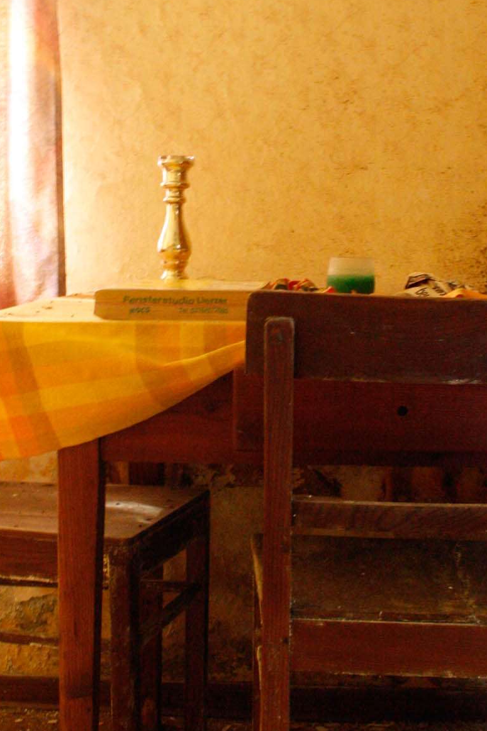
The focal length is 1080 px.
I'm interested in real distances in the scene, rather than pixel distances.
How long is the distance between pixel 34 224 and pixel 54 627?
3.06 feet

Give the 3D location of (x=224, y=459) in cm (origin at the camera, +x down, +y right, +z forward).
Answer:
(15, -3, 172)

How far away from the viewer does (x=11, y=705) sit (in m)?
2.56

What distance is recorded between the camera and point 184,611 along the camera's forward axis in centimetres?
240

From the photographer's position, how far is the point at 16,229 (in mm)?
2449

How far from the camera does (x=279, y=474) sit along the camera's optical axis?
4.69 ft

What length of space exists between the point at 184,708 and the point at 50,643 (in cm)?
56

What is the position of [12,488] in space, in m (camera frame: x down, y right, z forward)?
(0.26, -0.48, 2.30)

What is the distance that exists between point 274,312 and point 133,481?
1168mm

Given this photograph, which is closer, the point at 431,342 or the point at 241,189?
the point at 431,342

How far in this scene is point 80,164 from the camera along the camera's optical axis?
2.57 metres

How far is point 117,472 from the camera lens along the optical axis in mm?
2477

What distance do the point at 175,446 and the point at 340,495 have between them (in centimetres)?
87

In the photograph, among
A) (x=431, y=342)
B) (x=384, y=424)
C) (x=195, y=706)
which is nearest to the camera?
(x=431, y=342)

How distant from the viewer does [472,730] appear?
2.42 metres

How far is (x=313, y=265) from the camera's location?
2.53 metres

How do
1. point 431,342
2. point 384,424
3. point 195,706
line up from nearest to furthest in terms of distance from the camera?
point 431,342
point 384,424
point 195,706

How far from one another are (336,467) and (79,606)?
91 centimetres

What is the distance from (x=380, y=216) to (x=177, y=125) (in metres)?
0.53

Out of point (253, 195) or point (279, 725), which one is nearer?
point (279, 725)

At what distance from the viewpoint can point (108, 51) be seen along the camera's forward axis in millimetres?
2547

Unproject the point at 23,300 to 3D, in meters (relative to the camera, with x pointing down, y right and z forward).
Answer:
(-0.15, -0.50, 2.46)
